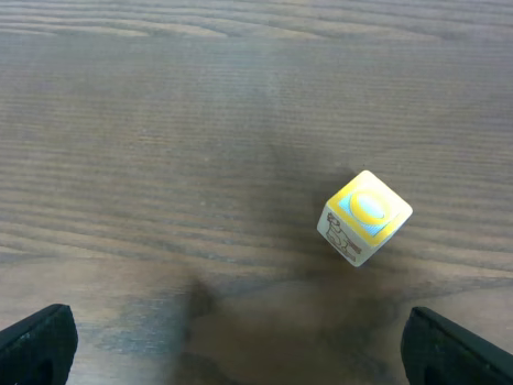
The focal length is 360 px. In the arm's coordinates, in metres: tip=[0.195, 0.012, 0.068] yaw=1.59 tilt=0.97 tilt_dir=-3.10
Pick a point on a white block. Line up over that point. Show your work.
White block: pixel (367, 212)
Spot straight below the gripper: (239, 357)
Error right in the image: about 0.060 m
Error up in the image: about 0.058 m
Image right, in the arm's axes = (cos(yaw), sin(yaw)) = (cos(1.59), sin(1.59)) = (-0.019, 1.000)
Image up, in the arm's axes = (-sin(yaw), cos(yaw)) = (-1.000, -0.019)
Move = error right * image right + error up * image up = 0.060 * (-0.019, 1.000) + 0.058 * (-1.000, -0.019) = (-0.059, 0.059) m
Target = tip + move = (0.195, 0.012) + (-0.059, 0.059) = (0.136, 0.071) m
Distance to move = sqrt((-0.059)^2 + 0.059^2) = 0.083 m
Lined up before the move (within 0.02 m)? 0.083 >= 0.02, so no
